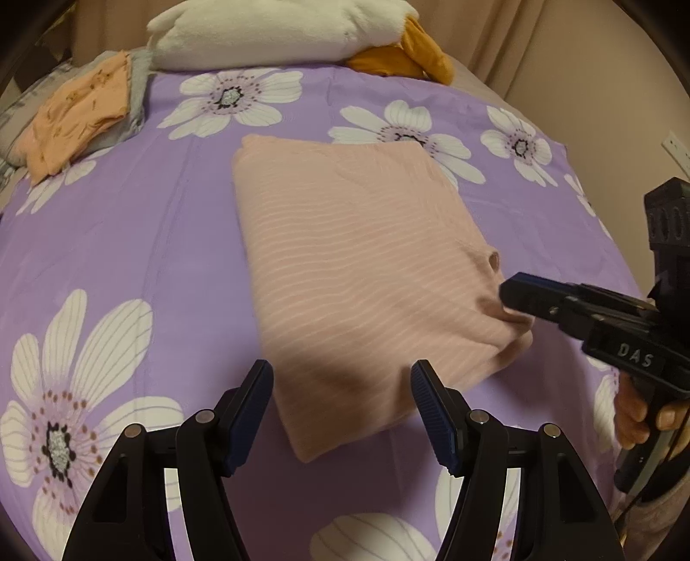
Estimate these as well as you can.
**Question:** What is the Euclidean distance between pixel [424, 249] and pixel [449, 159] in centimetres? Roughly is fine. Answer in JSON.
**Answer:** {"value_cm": 25}

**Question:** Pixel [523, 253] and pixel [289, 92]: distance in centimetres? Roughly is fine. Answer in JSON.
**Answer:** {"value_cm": 42}

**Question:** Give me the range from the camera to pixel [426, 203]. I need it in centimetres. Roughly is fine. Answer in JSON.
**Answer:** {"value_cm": 20}

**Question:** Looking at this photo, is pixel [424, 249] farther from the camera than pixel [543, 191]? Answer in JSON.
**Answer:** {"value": false}

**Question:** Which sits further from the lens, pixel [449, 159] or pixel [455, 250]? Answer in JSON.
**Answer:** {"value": "pixel [449, 159]"}

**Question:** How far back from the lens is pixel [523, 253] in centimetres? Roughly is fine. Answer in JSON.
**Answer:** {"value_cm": 25}

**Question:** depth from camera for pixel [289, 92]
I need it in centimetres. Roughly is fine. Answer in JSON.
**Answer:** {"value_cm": 33}

